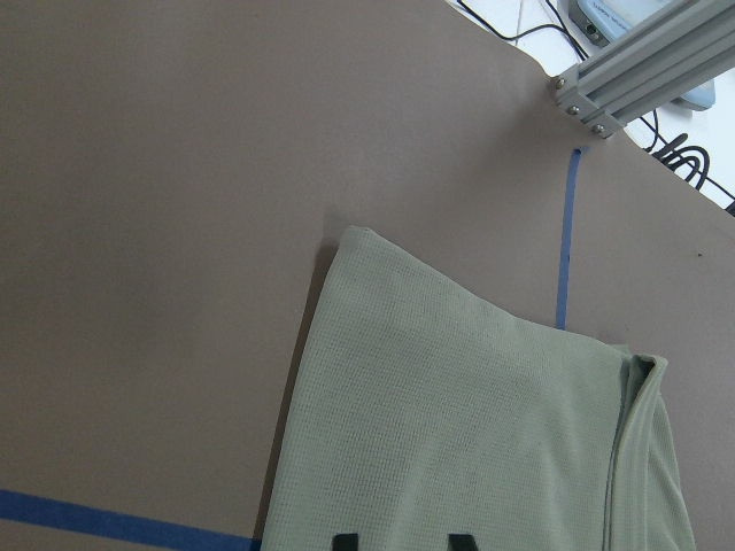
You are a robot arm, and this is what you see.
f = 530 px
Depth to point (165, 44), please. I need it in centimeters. About 29.0 centimeters
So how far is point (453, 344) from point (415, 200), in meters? About 0.098 meters
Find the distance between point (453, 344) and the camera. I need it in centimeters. About 33.7 centimeters
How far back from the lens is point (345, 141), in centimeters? About 33.6 centimeters
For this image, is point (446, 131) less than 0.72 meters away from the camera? Yep
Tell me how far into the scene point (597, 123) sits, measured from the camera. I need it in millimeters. About 460 millimeters
